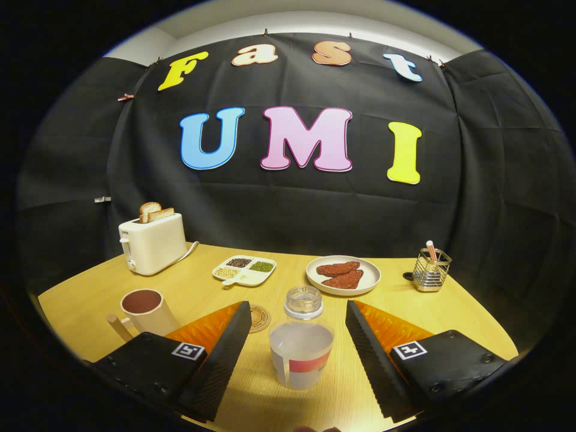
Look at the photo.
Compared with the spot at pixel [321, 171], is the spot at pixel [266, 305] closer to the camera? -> yes
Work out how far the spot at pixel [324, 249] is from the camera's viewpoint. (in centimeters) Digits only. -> 74.0
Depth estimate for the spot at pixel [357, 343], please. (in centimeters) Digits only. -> 9.5
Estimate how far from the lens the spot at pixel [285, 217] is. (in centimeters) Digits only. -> 73.7
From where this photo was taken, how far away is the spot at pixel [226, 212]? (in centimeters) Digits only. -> 75.7
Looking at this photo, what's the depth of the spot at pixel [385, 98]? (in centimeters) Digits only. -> 62.9
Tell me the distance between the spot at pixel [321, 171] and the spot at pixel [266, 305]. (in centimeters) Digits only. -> 55.2
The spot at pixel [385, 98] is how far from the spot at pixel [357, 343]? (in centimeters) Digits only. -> 95.0
